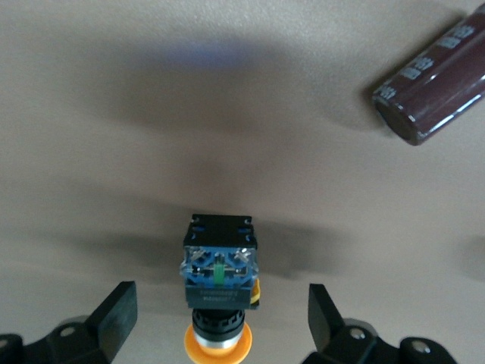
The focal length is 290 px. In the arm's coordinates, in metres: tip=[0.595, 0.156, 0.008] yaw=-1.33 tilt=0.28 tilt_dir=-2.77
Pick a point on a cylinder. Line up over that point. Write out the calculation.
Cylinder: at (432, 88)
Where the gripper would land: (225, 290)
Gap right in the picture ≈ 0.082 m
Gap up in the picture ≈ 0.109 m
Picture right, in the arm's axes = (cos(yaw), sin(yaw)) = (cos(-1.33), sin(-1.33)) = (0.238, -0.971)
Picture up, in the arm's axes = (-sin(yaw), cos(yaw)) = (0.971, 0.238)
Move = gap right × picture right + gap up × picture up = 0.082 × (0.238, -0.971) + 0.109 × (0.971, 0.238) = (0.125, -0.054) m
Goal = tip + move = (0.595, 0.156) + (0.125, -0.054) = (0.720, 0.102) m
Distance to move = √(0.125² + (-0.054)²) = 0.136 m
Lined up before the move (within 0.02 m)? 0.136 ≥ 0.02, so no
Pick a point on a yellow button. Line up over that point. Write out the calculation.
Yellow button: at (220, 270)
Where the gripper would land: (225, 290)
Gap right in the picture ≈ -0.002 m
Gap up in the picture ≈ 0.027 m
Picture right, in the arm's axes = (cos(yaw), sin(yaw)) = (cos(-1.33), sin(-1.33)) = (0.238, -0.971)
Picture up, in the arm's axes = (-sin(yaw), cos(yaw)) = (0.971, 0.238)
Move = gap right × picture right + gap up × picture up = -0.002 × (0.238, -0.971) + 0.027 × (0.971, 0.238) = (0.026, 0.008) m
Goal = tip + move = (0.595, 0.156) + (0.026, 0.008) = (0.621, 0.164) m
Distance to move = √(0.026² + 0.008²) = 0.027 m
Lined up before the move (within 0.02 m)? 0.027 ≥ 0.02, so no
